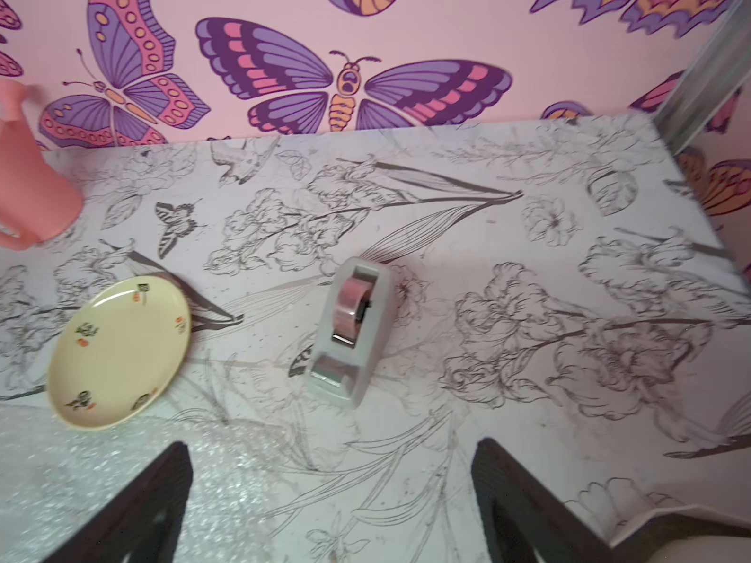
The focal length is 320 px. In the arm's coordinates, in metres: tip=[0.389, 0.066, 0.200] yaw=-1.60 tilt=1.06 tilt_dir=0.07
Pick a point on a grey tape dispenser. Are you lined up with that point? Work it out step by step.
Grey tape dispenser: at (354, 334)
Where the gripper would land if lowered vertically: (371, 489)
Gap right in the image: about -0.006 m
Gap up in the image: about 0.102 m
Image right, in the arm's axes = (cos(yaw), sin(yaw)) = (cos(-1.60), sin(-1.60)) = (-0.029, -1.000)
Image up, in the arm's axes = (-sin(yaw), cos(yaw)) = (1.000, -0.029)
Move = gap right * image right + gap up * image up = -0.006 * (-0.029, -1.000) + 0.102 * (1.000, -0.029) = (0.102, 0.003) m
Goal = tip + move = (0.389, 0.066) + (0.102, 0.003) = (0.491, 0.069) m
Distance to move = sqrt(0.102^2 + 0.003^2) = 0.102 m
Lined up (within 0.02 m)? 0.102 >= 0.02, so no
